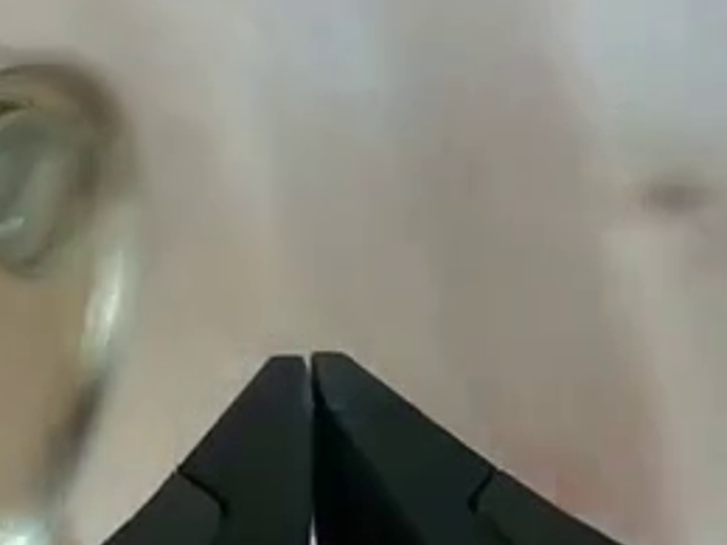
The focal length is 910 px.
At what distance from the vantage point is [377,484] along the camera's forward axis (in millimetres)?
75

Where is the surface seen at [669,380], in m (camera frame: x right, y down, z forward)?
(0.044, 0.016, 0.141)

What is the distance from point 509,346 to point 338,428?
0.061m

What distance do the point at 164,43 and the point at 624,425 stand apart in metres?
0.090

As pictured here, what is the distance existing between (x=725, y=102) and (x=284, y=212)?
6.5 centimetres

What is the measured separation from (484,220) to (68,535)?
0.273ft

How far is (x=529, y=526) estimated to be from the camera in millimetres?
69

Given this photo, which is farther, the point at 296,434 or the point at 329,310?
the point at 329,310

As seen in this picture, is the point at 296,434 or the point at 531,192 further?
the point at 531,192

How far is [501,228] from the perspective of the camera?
140 millimetres

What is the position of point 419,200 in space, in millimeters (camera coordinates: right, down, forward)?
(8, -11, 139)

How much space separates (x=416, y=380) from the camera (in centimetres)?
14.3

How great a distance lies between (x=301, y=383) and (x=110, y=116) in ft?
0.205

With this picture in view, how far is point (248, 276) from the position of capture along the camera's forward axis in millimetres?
142

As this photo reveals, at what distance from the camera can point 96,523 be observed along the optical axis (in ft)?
0.481

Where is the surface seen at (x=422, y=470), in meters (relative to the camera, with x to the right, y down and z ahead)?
(0.005, 0.016, 0.076)

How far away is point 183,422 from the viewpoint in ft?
0.474

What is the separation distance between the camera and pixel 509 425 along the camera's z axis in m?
0.143

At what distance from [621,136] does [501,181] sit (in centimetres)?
1.8

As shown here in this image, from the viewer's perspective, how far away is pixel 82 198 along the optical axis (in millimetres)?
126

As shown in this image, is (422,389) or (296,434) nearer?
(296,434)
